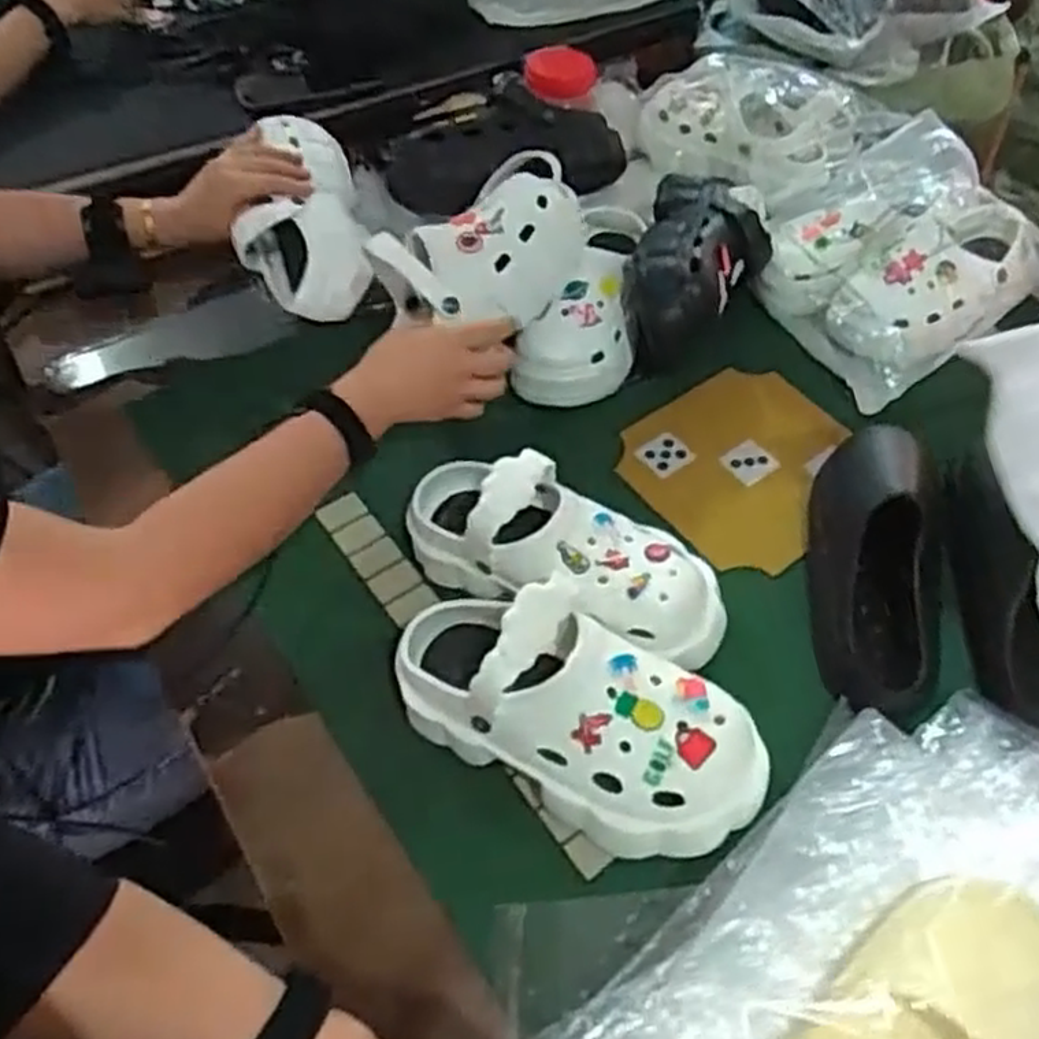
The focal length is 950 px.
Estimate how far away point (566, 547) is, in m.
0.705
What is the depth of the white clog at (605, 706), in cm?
66.1
